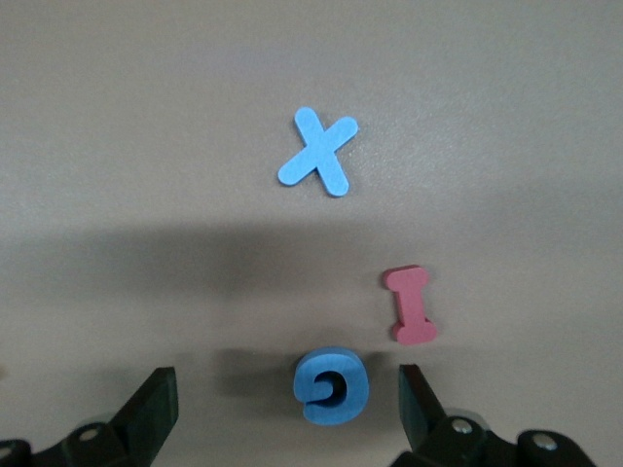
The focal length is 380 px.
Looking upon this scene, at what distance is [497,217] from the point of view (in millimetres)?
160

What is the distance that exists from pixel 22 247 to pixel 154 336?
0.217 feet

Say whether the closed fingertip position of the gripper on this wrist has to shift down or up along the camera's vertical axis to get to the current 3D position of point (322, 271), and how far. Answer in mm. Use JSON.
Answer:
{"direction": "up", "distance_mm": 44}

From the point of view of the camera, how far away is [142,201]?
157mm

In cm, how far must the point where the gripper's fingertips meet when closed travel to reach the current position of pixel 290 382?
0.5

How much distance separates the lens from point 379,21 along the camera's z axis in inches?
6.02

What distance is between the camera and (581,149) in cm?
15.8

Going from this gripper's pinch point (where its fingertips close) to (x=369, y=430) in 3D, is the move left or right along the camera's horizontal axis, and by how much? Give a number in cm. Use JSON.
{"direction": "right", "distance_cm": 3.6}

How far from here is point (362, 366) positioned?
0.519 ft

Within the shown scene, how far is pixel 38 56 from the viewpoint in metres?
0.151

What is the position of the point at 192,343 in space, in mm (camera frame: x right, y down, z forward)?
(-52, 47, 162)

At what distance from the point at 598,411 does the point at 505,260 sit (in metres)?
0.081

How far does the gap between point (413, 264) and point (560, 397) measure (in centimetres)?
9.0

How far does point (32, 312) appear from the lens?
0.159 metres

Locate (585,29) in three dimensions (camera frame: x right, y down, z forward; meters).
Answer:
(0.112, -0.085, 0.154)

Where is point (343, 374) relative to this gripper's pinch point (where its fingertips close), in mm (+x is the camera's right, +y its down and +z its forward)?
(23, -1, -6)

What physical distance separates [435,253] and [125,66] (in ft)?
0.494

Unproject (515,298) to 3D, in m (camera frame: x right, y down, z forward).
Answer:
(0.088, 0.027, 0.163)

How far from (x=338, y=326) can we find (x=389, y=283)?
1.15 inches

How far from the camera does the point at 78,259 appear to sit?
0.518 feet

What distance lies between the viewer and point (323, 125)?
0.512 feet

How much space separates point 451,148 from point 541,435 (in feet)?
0.352
